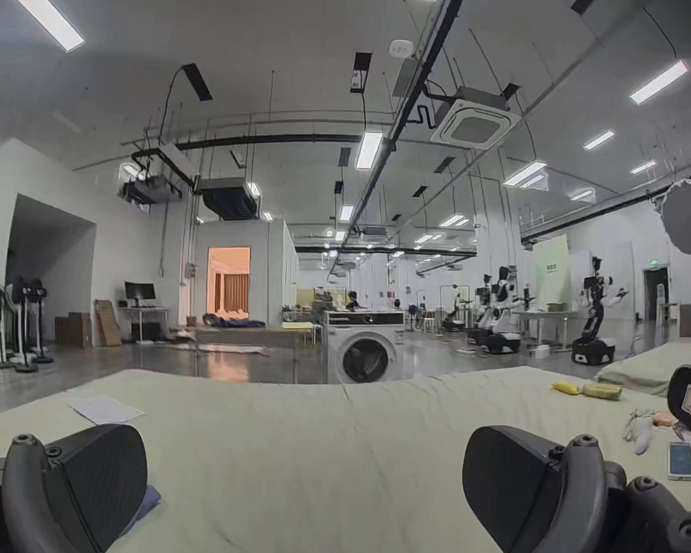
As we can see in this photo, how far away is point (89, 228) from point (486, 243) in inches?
360.04

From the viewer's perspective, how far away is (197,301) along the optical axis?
6485mm

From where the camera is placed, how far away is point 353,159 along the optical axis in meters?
8.21

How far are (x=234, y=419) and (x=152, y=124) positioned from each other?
761.4cm

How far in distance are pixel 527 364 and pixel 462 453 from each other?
4075 mm

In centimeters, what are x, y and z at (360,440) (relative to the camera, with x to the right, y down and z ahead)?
(4.6, 39.2, 61.2)

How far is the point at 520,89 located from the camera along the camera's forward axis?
458.8 centimetres

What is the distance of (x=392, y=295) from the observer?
8.36 meters

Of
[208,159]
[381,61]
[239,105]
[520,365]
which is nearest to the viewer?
[520,365]

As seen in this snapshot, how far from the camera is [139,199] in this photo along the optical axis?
5.32 meters

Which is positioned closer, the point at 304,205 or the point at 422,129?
the point at 422,129

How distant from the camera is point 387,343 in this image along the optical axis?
83.39 inches

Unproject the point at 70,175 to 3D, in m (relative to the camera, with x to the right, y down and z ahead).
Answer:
(-4.555, -1.829, 3.061)

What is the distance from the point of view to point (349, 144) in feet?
24.22

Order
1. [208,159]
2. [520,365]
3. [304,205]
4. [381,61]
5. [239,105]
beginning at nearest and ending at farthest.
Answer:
1. [520,365]
2. [381,61]
3. [239,105]
4. [208,159]
5. [304,205]

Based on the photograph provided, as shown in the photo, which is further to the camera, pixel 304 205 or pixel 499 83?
pixel 304 205

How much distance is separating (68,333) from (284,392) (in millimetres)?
5272

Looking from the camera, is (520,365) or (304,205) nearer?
(520,365)

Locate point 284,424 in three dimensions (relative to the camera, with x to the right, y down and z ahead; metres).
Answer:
(-0.154, 0.398, 0.680)

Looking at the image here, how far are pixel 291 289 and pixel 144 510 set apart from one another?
7395 millimetres

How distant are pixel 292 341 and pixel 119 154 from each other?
27.288 feet

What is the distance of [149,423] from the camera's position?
54.1cm

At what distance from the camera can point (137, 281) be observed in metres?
5.15
